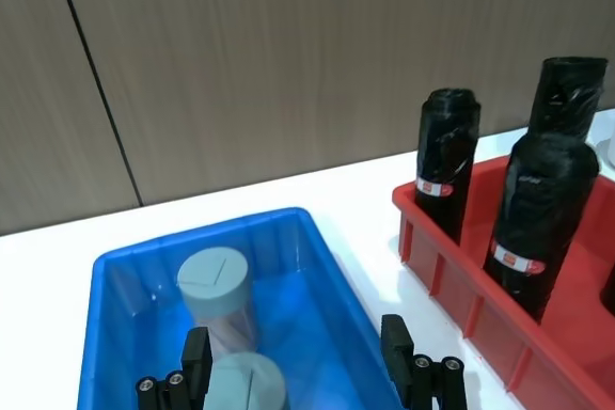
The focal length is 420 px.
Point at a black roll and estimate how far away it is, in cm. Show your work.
Location: (451, 112)
Opposite edges: (417, 161), (472, 166)
Size in the image = sqrt((472 - 417)^2 + (166 - 161)^2) = 55 px
Physical size: about 4.0 cm
Distance = focal length * physical size / size in the image = 420 * 4.0 / 55 = 30.5 cm
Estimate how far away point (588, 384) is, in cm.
21.4
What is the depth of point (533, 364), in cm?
25.5
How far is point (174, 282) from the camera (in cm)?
36.0
